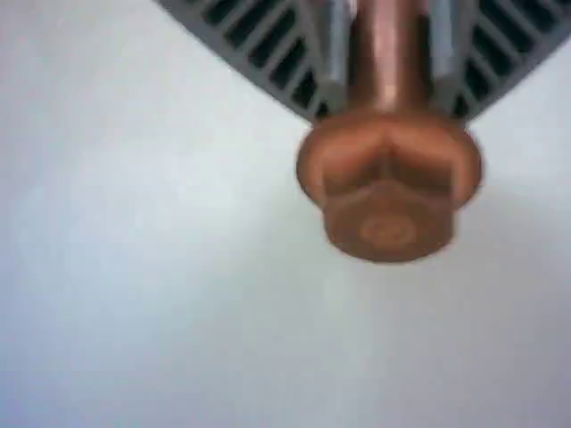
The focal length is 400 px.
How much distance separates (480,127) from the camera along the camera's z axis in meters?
0.136

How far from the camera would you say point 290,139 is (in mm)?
140

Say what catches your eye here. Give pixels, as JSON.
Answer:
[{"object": "bolt", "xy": [388, 183]}]
